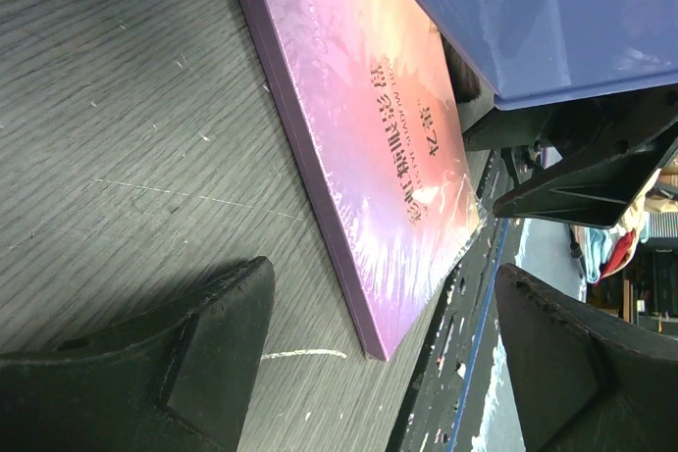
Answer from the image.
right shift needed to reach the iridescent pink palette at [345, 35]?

No.

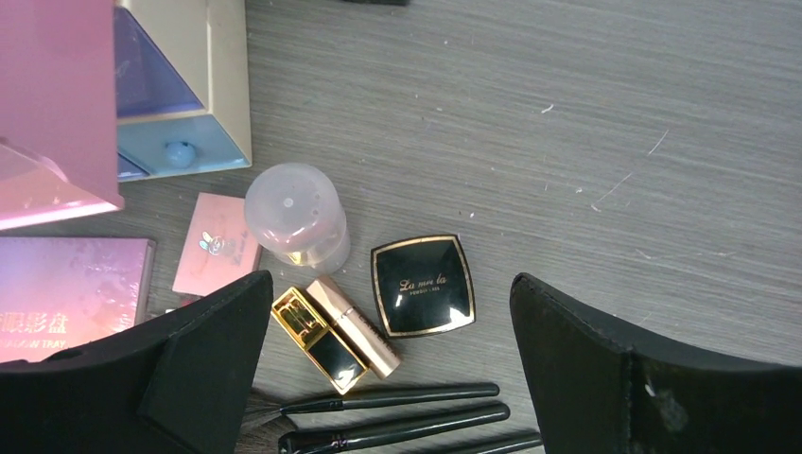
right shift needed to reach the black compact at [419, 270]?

Yes.

